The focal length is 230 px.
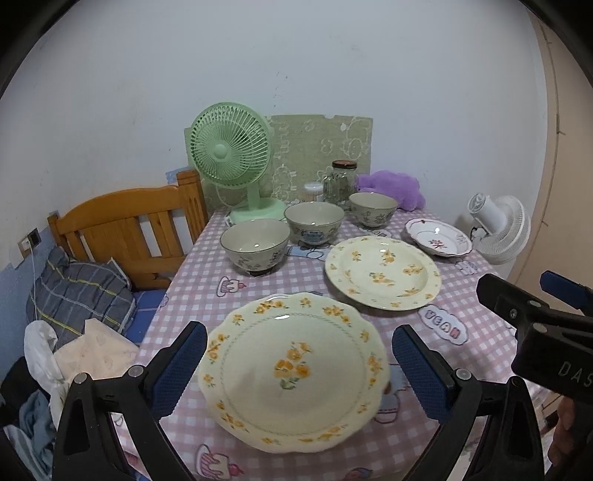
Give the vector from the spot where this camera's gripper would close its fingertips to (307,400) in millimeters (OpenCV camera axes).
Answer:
(10, 119, 83)

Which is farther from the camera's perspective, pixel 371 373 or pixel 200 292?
pixel 200 292

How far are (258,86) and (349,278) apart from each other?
59.0 cm

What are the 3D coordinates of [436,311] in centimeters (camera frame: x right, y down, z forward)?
(22.3, 8.6, 31.4)

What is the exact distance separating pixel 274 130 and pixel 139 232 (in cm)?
63.5

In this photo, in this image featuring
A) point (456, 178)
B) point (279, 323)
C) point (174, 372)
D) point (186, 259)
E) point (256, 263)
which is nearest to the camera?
point (174, 372)

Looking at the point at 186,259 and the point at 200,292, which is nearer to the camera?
the point at 200,292

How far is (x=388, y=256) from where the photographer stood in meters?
0.424

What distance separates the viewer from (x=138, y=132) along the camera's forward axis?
538 mm

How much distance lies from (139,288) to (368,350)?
1034 mm

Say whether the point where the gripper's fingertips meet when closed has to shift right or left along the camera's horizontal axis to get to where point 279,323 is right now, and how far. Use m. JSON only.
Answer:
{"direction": "left", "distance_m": 0.026}

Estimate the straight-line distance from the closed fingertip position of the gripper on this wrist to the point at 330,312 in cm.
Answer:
17.8

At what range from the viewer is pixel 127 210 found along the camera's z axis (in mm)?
664

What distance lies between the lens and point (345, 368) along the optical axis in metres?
0.242

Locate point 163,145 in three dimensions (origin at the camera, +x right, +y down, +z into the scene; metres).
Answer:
(-0.444, -0.369, 0.583)

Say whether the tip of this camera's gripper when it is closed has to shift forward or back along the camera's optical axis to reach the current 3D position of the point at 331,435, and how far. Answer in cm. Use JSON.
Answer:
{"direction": "forward", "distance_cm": 3.1}

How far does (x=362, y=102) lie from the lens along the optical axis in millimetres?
558

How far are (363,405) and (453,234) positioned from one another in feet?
1.608

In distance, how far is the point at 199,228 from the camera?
0.724 meters

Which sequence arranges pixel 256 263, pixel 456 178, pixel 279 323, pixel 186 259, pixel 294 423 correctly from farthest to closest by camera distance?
1. pixel 456 178
2. pixel 186 259
3. pixel 256 263
4. pixel 279 323
5. pixel 294 423

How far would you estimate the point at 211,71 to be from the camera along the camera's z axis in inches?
18.48

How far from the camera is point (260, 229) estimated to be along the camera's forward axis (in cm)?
44.4

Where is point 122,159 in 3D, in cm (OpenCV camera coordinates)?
(-63.2, -35.6, 57.6)

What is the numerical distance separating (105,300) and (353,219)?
2.967 feet

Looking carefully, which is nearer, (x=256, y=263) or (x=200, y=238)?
(x=256, y=263)

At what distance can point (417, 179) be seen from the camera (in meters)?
0.659

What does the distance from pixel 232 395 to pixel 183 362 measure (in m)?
0.170
